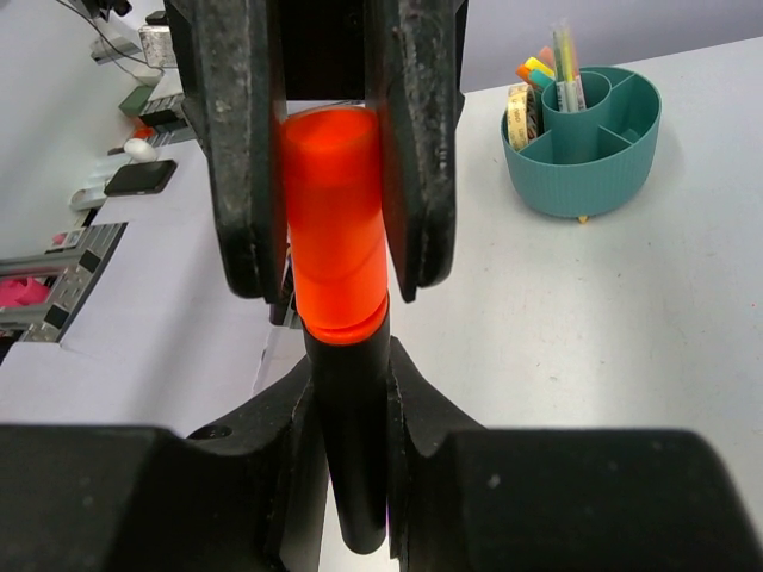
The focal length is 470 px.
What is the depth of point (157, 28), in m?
0.357
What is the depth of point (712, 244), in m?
0.442
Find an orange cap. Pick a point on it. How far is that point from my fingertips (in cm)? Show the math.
Where the fingertips would meet: at (362, 345), depth ≈ 14.9 cm
Orange cap: at (332, 155), depth ≈ 6.6 cm
Forward = object depth − fingertip depth = 6.6 − 14.9 = -8.3 cm
Right of the fingertips ≈ -0.1 cm
Down from the fingertips ≈ -3.6 cm
Total distance = √(forward² + right² + down²) = √((-8.3)² + (-0.1)² + (-3.6)²) = 9.0 cm
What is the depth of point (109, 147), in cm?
244.4
